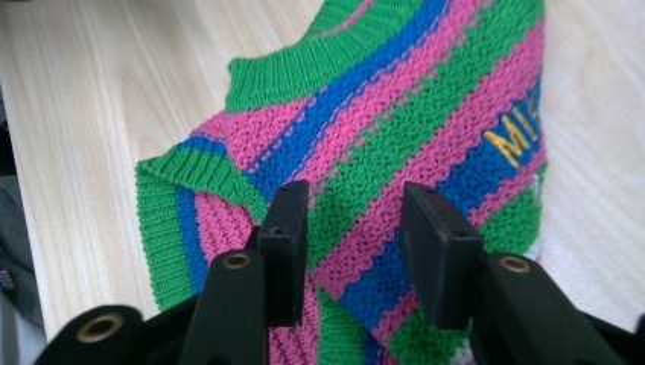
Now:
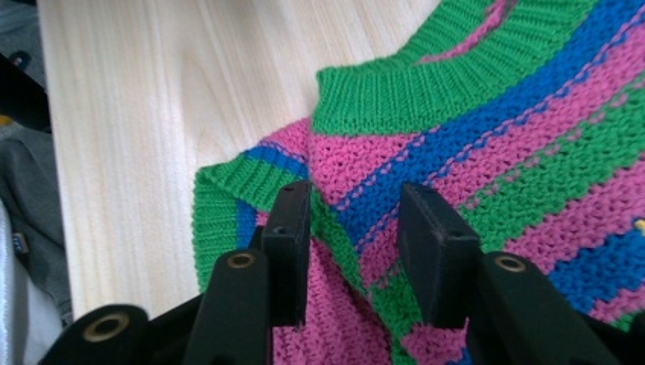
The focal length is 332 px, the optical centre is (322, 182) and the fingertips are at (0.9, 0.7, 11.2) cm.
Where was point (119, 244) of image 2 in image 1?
[79, 245]
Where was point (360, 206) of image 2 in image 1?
[270, 167]
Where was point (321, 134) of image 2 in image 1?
[231, 113]
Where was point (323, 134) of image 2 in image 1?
[232, 112]
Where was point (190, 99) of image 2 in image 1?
[132, 111]
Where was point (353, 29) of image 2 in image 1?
[264, 28]
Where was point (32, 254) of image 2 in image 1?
[18, 289]
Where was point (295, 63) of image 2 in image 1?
[218, 65]
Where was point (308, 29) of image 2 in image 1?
[226, 35]
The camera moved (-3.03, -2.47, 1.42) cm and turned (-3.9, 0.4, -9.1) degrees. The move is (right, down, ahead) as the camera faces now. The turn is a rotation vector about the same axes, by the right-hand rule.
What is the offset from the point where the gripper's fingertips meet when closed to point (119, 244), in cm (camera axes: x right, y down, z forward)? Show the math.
Match in image 1: (79, 245)
Lens distortion: small
Corrected for the turn = (79, 245) rotated by (3.9, -0.4, 9.1) degrees = (72, 183)
Disparity in y = 183 - 244 = -61 px
Pixels from centre = 183 - 182 = 1 px
Depth = (focal length · move down - pixels from centre · move ahead) / disparity = (332 · (-2.47) - 1 · 1.42) / (-61) = (-820.04 - 1.42) / (-61) = -821.46 / (-61) = 13.5 cm
Right of the camera = (x - centre x) · depth / focal length = (119 - 322) · 13.5 / 332 = -8.3 cm
Down from the camera = (y - centre y) · depth / focal length = (244 - 182) · 13.5 / 332 = 2.5 cm
From the fingertips = (right, down, depth) - fingertips = (-8.3, 2.5, 13.5) - (0.9, 0.7, 11.2) = (-9.2, 1.8, 2.3) cm
Between the fingers? no
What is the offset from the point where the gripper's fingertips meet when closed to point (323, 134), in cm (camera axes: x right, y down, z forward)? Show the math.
Match in image 1: (232, 112)
Lens distortion: small
Corrected for the turn = (232, 112) rotated by (3.9, -0.4, 9.1) degrees = (242, 74)
Disparity in x = 242 - 323 = -81 px
Pixels from centre = 242 - 322 = -80 px
Depth = (focal length · move right - pixels from centre · move ahead) / disparity = (332 · (-3.03) - (-80) · 1.42) / (-81) = (-1005.96 - (-113.6)) / (-81) = -892.36 / (-81) = 11.0 cm
Right of the camera = (x - centre x) · depth / focal length = (323 - 322) · 11.0 / 332 = 0.0 cm
Down from the camera = (y - centre y) · depth / focal length = (134 - 182) · 11.0 / 332 = -1.6 cm
From the fingertips = (right, down, depth) - fingertips = (0.0, -1.6, 11.0) - (0.9, 0.7, 11.2) = (-0.9, -2.3, -0.2) cm
Between the fingers? no
